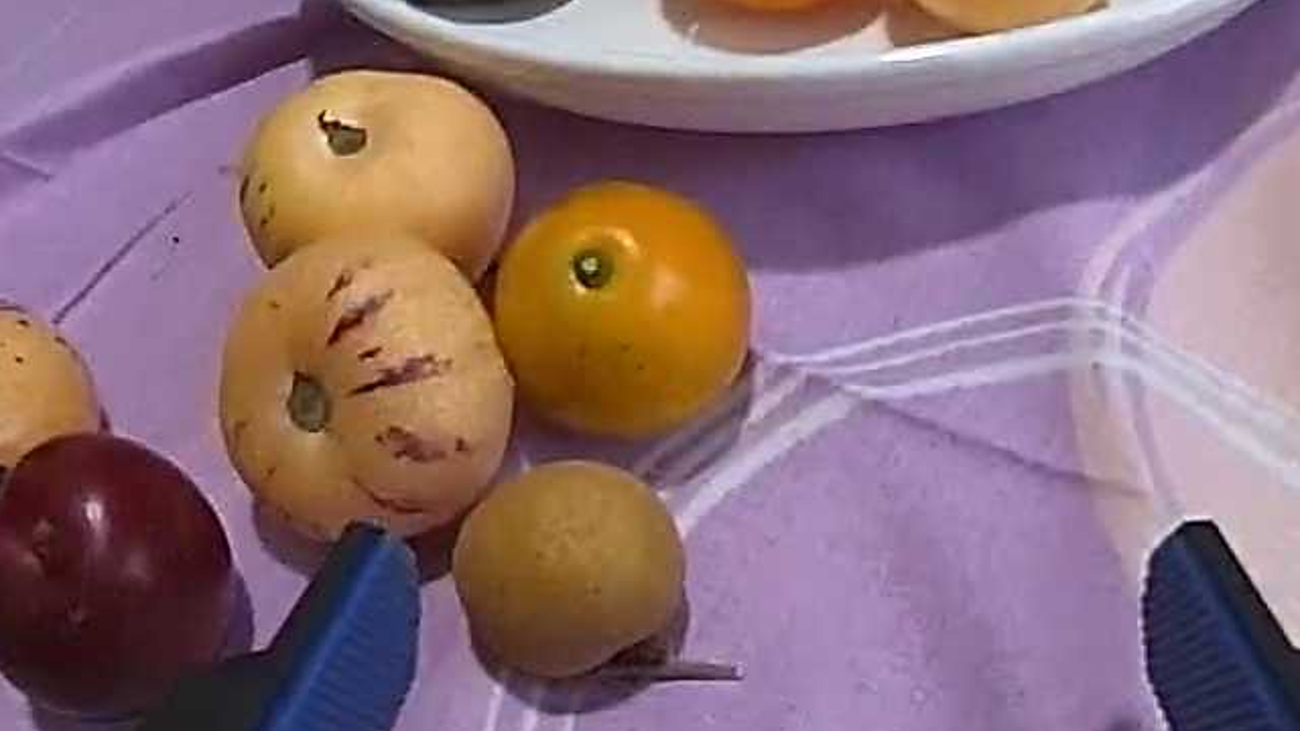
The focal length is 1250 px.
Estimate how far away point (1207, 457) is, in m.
0.17
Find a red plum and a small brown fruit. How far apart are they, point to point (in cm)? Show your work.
Red plum: at (98, 569), depth ≈ 14.1 cm
Small brown fruit: at (571, 569), depth ≈ 14.8 cm
Gap in the image plane ≈ 6.3 cm
Depth gap = 14.8 - 14.1 = 0.7 cm
Straight-line distance = sqrt(gap in the image plane^2 + depth gap^2) = sqrt(6.3^2 + 0.7^2) = 6.3 cm
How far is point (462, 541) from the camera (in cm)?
15.3
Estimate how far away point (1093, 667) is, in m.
0.15
